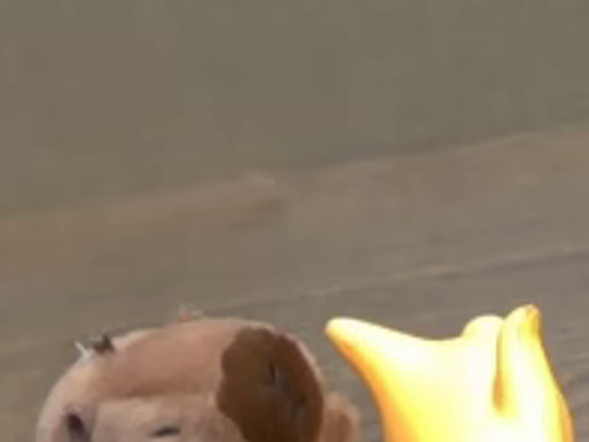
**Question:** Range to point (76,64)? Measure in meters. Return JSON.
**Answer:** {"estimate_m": 0.595}

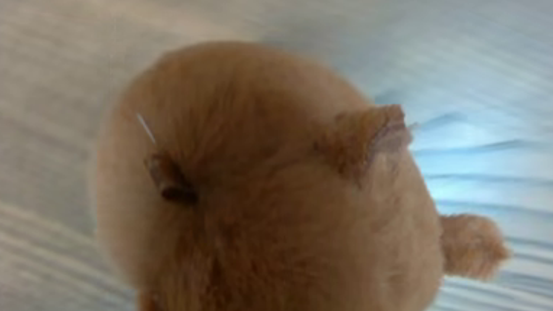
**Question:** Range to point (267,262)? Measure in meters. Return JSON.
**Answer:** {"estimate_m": 0.075}

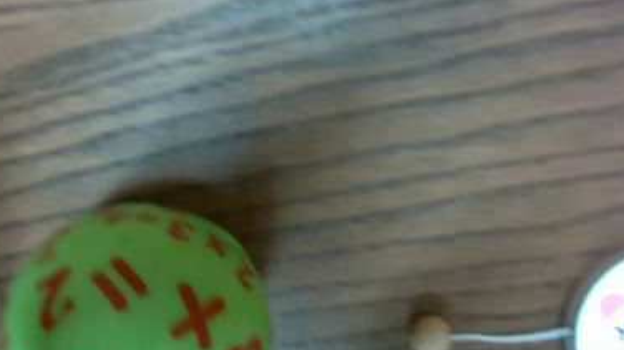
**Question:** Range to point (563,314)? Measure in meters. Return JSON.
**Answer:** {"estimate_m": 0.171}

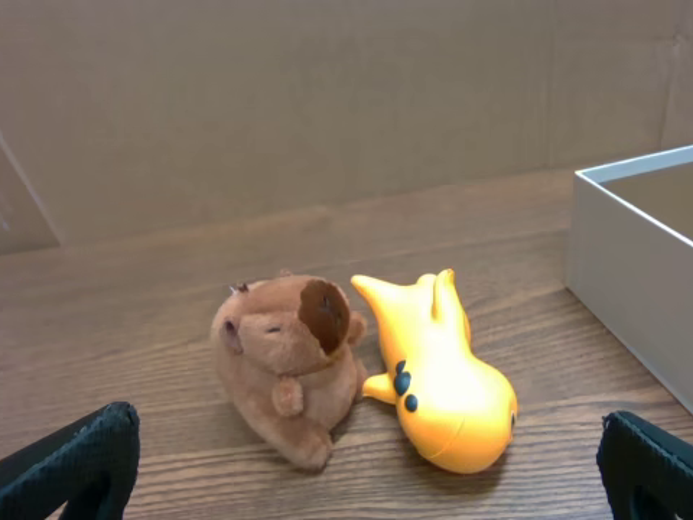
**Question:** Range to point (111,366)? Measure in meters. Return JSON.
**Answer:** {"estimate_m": 0.406}

